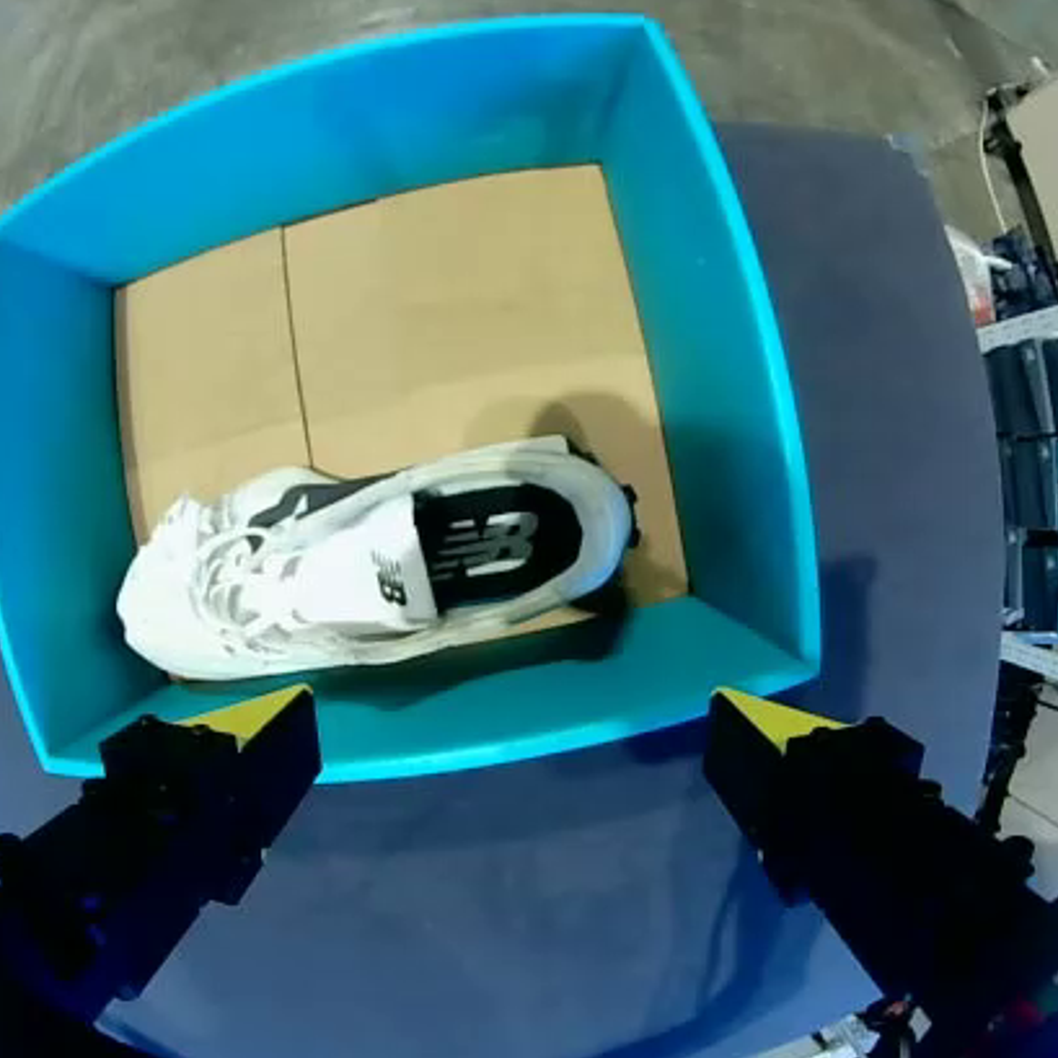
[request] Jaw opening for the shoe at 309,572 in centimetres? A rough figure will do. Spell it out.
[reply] eight centimetres
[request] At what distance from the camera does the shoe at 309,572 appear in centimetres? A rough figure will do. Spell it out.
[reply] twenty-three centimetres
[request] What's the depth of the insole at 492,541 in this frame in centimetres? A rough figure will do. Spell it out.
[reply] twenty-seven centimetres
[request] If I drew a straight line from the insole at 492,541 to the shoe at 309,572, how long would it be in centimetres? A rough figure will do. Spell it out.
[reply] nine centimetres
